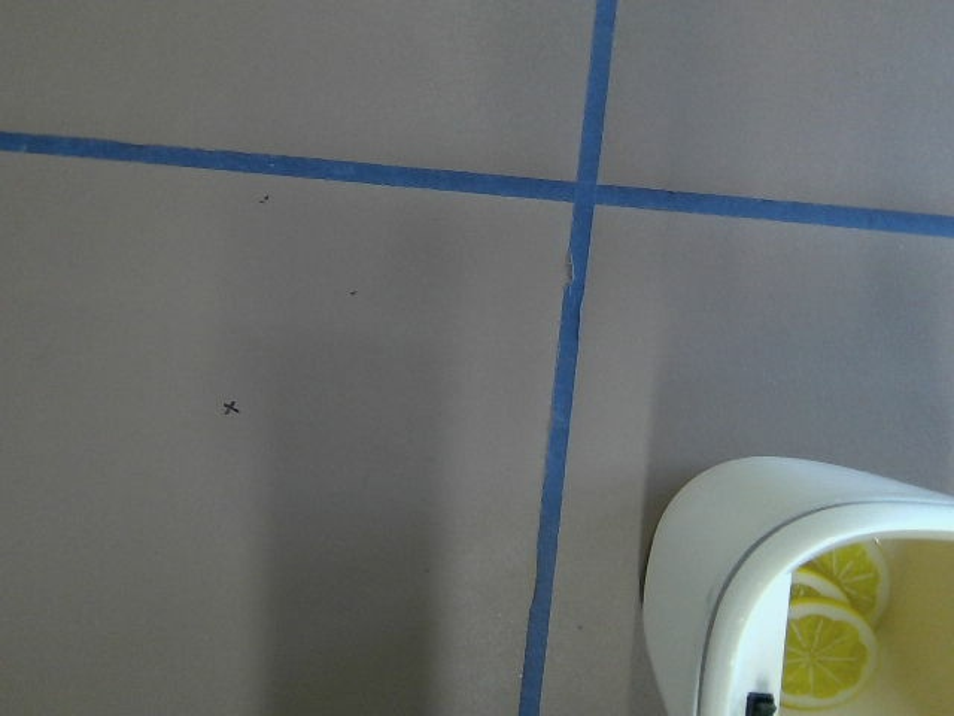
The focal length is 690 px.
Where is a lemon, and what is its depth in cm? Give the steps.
Position in the image: (856, 567)
Endpoints: (844, 591), (880, 551)
Apparent size = √((880 − 844)² + (591 − 551)²) = 54 px
Actual size ≈ 2.6 cm
Depth = focal length × actual size ÷ apparent size = 690 × 2.6 ÷ 54 = 33.2 cm
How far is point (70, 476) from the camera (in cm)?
35.2
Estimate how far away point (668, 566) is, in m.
0.290
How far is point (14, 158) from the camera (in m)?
0.350
